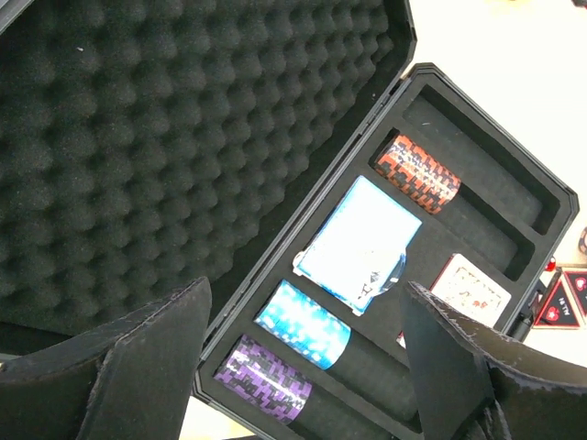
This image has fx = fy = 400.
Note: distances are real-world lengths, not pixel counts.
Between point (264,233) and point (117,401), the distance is 22.9 cm.
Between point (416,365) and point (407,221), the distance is 21.3 cm.
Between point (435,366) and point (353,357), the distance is 25.0 cm.
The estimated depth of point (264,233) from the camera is 31.0 cm.
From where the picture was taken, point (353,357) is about 33.5 cm away.
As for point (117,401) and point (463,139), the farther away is point (463,139).
